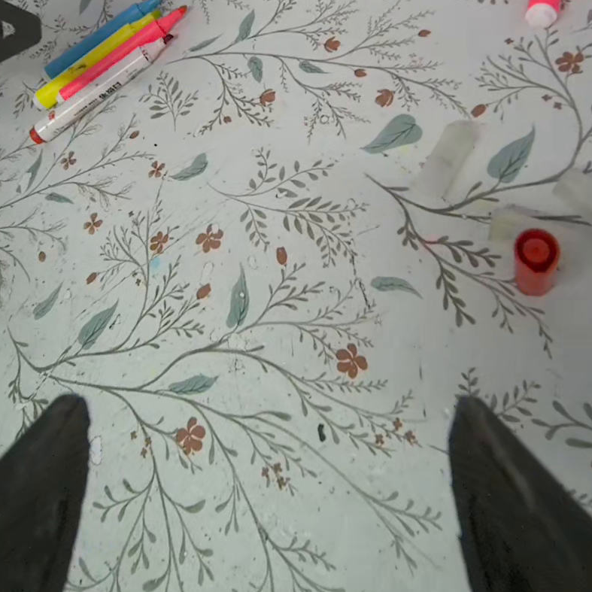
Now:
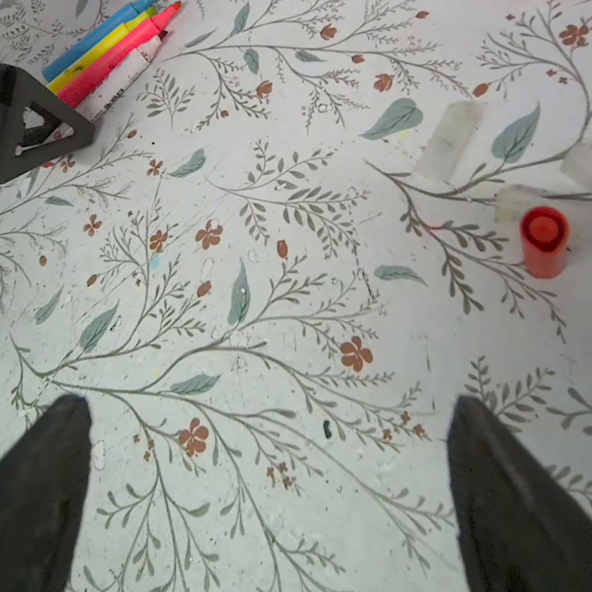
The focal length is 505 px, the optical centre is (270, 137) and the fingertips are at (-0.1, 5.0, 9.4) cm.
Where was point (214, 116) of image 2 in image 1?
[216, 122]
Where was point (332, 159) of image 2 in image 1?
[333, 170]
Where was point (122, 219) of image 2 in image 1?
[123, 219]
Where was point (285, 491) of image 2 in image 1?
[279, 491]
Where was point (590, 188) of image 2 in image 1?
[580, 211]
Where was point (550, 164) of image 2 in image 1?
[543, 186]
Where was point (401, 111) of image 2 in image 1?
[401, 127]
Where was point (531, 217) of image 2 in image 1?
[525, 238]
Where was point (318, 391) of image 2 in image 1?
[314, 395]
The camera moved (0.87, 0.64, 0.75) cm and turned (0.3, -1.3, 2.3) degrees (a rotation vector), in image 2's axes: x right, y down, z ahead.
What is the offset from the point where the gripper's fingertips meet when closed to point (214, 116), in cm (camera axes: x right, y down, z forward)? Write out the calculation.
In image 1: (216, 122)
Lens distortion: small, but non-square pixels can throw off triangulation
Depth: about 33.3 cm
Right of the camera = (x - centre x) * depth / focal length = (214 - 270) * 33.3 / 505 = -3.7 cm
Down from the camera = (y - centre y) * depth / focal length = (116 - 137) * 33.3 / 505 = -1.4 cm
From the fingertips = (right, down, depth) - fingertips = (-3.7, -1.4, 33.3) - (-0.1, 5.0, 9.4) = (-3.6, -6.4, 23.9) cm
Is that point where the fingertips would close? no
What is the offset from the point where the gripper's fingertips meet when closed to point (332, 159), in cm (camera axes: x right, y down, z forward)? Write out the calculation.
In image 1: (333, 170)
Lens distortion: small
Without the rotation = (333, 170) rotated by (-0.3, 1.3, -2.3) degrees = (346, 170)
Shift in x = 346 - 332 = 14 px
Pixels from centre = 346 - 270 = 76 px
Depth = (focal length * move right - pixels from centre * move ahead) / shift = (505 * 0.87 - 76 * 0.75) / 14 = (439.35 - 57) / 14 = 382.35 / 14 = 27.3 cm
Right of the camera = (x - centre x) * depth / focal length = (332 - 270) * 27.3 / 505 = 3.4 cm
Down from the camera = (y - centre y) * depth / focal length = (159 - 137) * 27.3 / 505 = 1.2 cm
From the fingertips = (right, down, depth) - fingertips = (3.4, 1.2, 27.3) - (-0.1, 5.0, 9.4) = (3.5, -3.8, 17.9) cm
Is that point where the fingertips would close? no
